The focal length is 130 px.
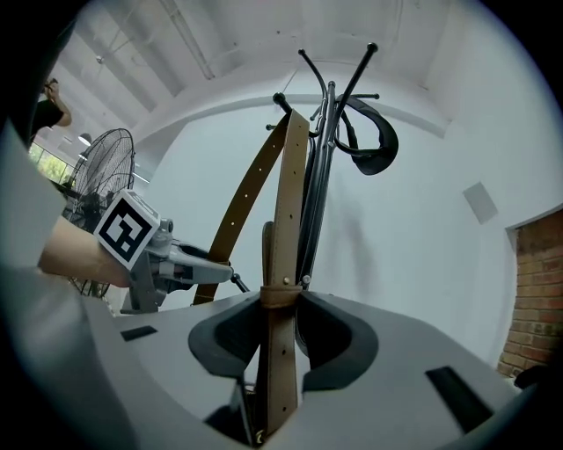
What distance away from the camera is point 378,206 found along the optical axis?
1.513 ft

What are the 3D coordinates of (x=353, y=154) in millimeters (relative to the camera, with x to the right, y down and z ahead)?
(143, -144, 232)

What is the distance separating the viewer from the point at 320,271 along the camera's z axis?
0.439 meters

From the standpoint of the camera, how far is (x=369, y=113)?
0.223 m

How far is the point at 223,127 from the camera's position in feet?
2.630

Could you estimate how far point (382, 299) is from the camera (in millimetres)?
368

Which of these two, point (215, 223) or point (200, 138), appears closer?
point (215, 223)

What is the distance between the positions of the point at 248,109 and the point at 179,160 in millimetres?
668

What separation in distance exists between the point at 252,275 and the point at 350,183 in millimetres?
546

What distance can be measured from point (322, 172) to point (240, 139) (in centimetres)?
73.9

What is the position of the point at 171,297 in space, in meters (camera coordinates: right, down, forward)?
(-0.583, 0.377, 0.519)

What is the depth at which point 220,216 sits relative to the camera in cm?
58.3

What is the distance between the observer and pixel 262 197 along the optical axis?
0.567 metres

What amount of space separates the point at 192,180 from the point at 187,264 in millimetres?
772

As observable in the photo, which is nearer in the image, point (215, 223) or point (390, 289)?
point (390, 289)

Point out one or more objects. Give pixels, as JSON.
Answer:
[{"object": "wide strap", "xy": [289, 203]}]

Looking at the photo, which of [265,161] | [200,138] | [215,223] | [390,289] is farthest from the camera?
[200,138]

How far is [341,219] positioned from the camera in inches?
18.76
